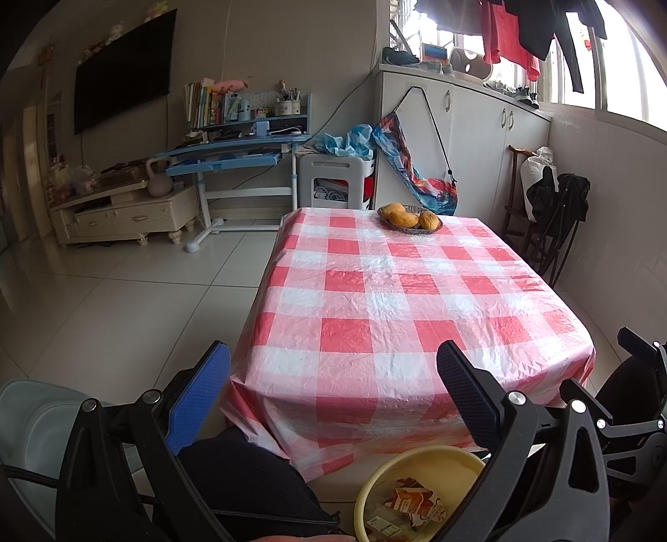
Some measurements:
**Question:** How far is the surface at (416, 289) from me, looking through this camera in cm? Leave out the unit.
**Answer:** 36.2

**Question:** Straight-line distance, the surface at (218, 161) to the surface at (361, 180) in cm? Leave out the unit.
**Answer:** 70.2

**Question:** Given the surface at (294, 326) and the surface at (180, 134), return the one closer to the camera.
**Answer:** surface at (294, 326)

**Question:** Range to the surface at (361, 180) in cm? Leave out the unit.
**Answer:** 124.5

